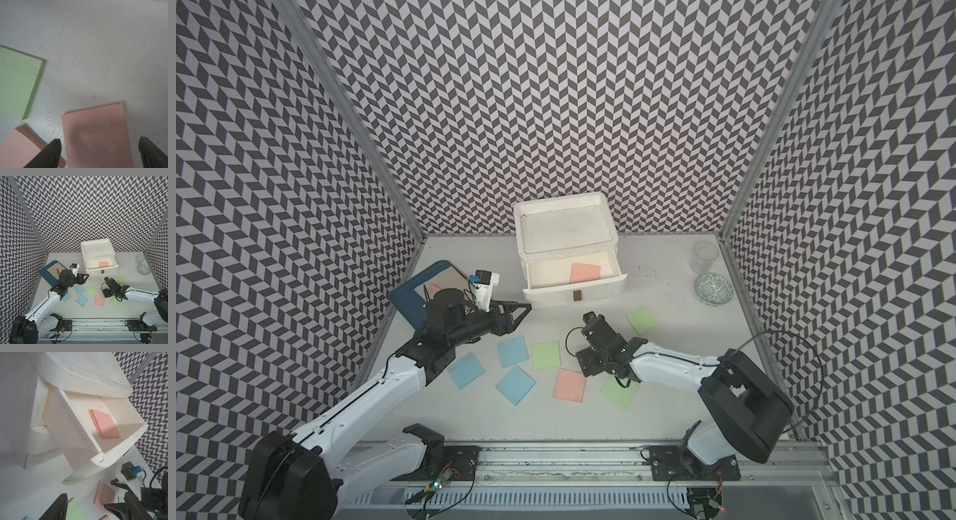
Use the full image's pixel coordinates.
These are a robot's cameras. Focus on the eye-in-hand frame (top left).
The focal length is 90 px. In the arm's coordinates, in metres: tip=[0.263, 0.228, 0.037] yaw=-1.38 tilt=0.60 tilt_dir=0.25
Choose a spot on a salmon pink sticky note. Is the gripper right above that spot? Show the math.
Salmon pink sticky note: at (95, 123)
Where the gripper would land: (95, 134)
Offset right in the image ≈ 0.000 m
Offset up in the image ≈ 0.012 m
Image right, in the arm's axes = (cos(yaw), sin(yaw)) = (cos(-1.38), sin(-1.38)) = (0.190, -0.982)
Image up, in the arm's axes = (-sin(yaw), cos(yaw)) = (0.982, 0.190)
Move = offset right × image right + offset up × image up = 0.000 × (0.190, -0.982) + 0.012 × (0.982, 0.190) = (0.012, 0.002) m
New position = tip + move = (0.263, 0.228) + (0.012, 0.002) = (0.275, 0.230) m
Length of the move = √(0.012² + 0.002²) = 0.012 m
Lined up (within 0.02 m)? 0.012 < 0.02, so yes
